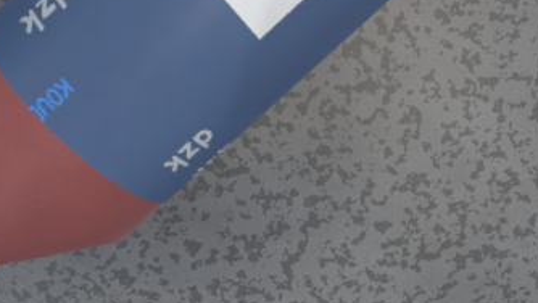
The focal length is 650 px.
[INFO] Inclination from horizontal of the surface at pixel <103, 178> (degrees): 29
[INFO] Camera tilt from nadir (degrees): 10
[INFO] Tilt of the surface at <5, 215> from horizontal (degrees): 33
